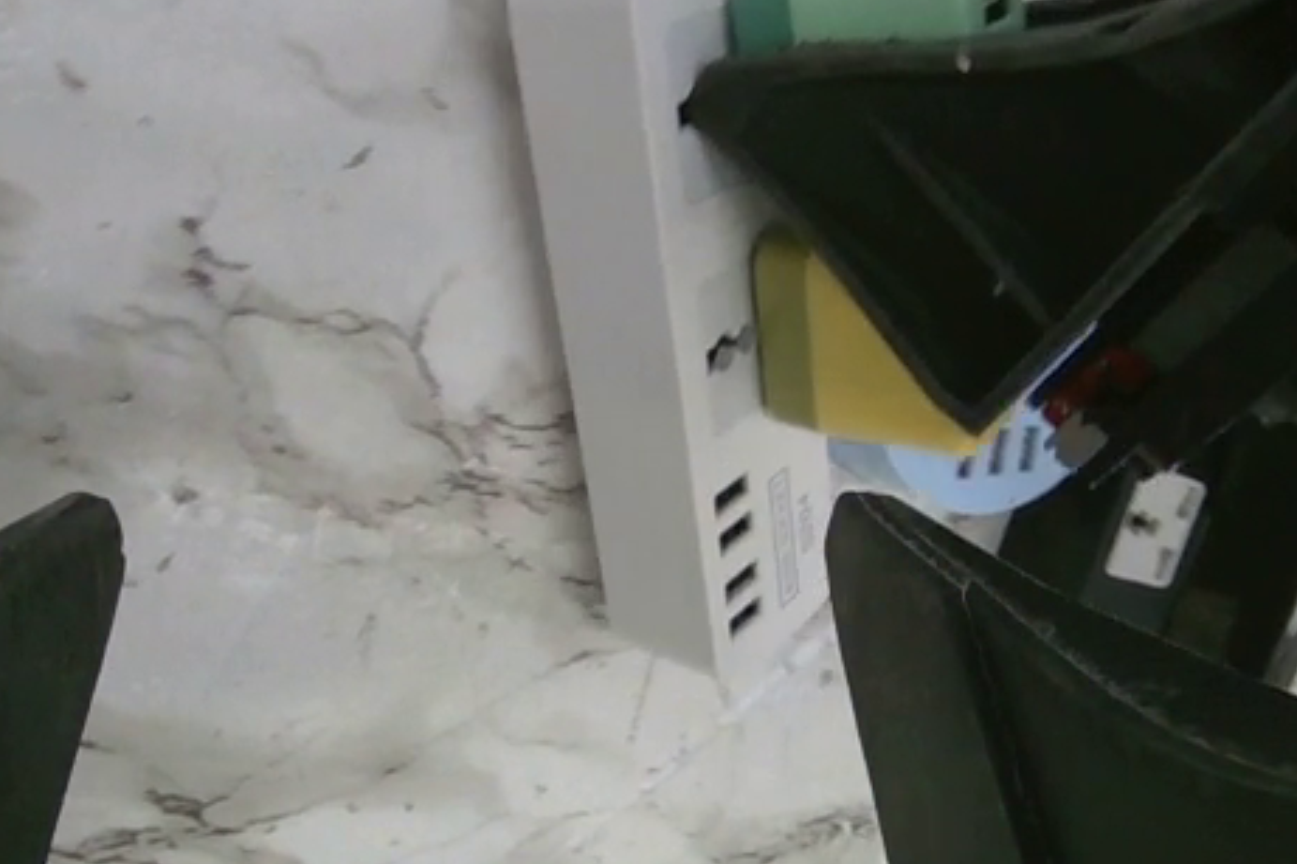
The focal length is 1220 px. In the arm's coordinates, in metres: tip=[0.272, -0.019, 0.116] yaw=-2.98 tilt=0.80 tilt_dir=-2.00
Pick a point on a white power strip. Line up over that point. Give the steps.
White power strip: pixel (654, 282)
Spot straight below the gripper: (226, 357)
Offset right in the image ≈ 0.073 m
Offset up in the image ≈ 0.014 m
Image right, in the arm's axes = (cos(yaw), sin(yaw)) = (cos(-2.98), sin(-2.98)) = (-0.987, -0.161)
Image up, in the arm's axes = (-sin(yaw), cos(yaw)) = (0.161, -0.987)
Move = offset right * image right + offset up * image up = 0.073 * (-0.987, -0.161) + 0.014 * (0.161, -0.987) = (-0.070, -0.026) m
New position = tip + move = (0.272, -0.019) + (-0.070, -0.026) = (0.202, -0.045) m
Length of the move = sqrt((-0.070)^2 + (-0.026)^2) = 0.075 m
Already lined up (within 0.02 m)? 0.075 >= 0.02, so no
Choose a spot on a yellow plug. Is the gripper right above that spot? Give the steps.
Yellow plug: pixel (839, 356)
Spot straight below the gripper: (226, 357)
Offset right in the image ≈ 0.103 m
Offset up in the image ≈ 0.000 m
Image right, in the arm's axes = (cos(yaw), sin(yaw)) = (cos(-2.98), sin(-2.98)) = (-0.987, -0.161)
Image up, in the arm's axes = (-sin(yaw), cos(yaw)) = (0.161, -0.987)
Move = offset right * image right + offset up * image up = 0.103 * (-0.987, -0.161) + 0.000 * (0.161, -0.987) = (-0.102, -0.017) m
New position = tip + move = (0.272, -0.019) + (-0.102, -0.017) = (0.170, -0.036) m
Length of the move = sqrt((-0.102)^2 + (-0.017)^2) = 0.103 m
Lined up (within 0.02 m)? 0.103 >= 0.02, so no
